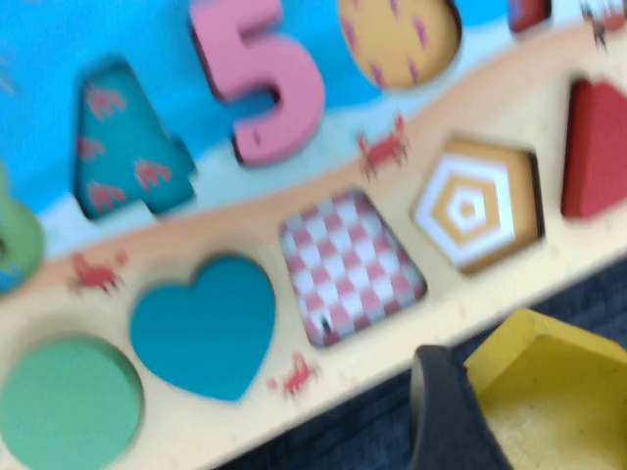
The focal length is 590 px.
point (545,434) observed depth: 12 centimeters
range the empty hexagon cut-out at (476,204) to point (19,117): 13 centimeters
point (520,273) z-depth: 18 centimeters
viewer distance to point (220,46): 16 centimeters
point (40,329) to point (545,434) straight line: 13 centimeters
